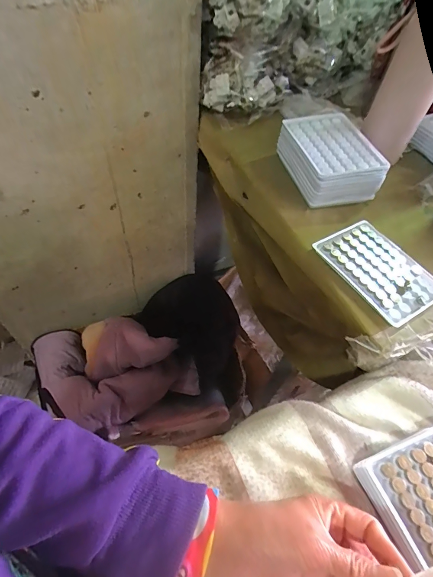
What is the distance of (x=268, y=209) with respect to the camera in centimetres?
46.0

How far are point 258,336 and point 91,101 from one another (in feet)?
2.381

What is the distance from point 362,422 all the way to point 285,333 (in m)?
0.182

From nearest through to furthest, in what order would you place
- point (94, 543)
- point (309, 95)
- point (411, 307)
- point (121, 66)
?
point (94, 543) → point (411, 307) → point (121, 66) → point (309, 95)

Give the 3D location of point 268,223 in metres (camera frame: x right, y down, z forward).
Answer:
(0.068, -0.085, 0.456)

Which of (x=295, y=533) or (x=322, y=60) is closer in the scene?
(x=295, y=533)

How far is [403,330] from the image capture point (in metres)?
0.355

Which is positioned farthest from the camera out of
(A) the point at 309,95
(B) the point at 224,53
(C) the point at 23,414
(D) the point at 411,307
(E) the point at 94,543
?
(A) the point at 309,95

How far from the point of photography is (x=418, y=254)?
425 millimetres

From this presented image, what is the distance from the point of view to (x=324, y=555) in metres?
0.212

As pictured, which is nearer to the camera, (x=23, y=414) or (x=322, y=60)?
(x=23, y=414)

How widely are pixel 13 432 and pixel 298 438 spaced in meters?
0.235

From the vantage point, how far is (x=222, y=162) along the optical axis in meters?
0.541

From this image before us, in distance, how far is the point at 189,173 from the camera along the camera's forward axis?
25.40 inches

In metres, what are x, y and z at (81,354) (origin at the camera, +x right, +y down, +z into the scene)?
(-0.327, 0.160, 0.812)

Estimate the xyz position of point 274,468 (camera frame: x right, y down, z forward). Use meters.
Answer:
(0.051, 0.159, 0.296)

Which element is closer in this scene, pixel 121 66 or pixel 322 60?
pixel 121 66

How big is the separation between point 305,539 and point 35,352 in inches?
29.74

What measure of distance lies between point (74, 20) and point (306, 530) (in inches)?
21.88

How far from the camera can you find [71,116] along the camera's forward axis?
1.605 feet

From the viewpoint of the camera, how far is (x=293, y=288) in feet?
1.396

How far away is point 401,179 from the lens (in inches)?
20.30

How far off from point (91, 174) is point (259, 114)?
0.285 meters
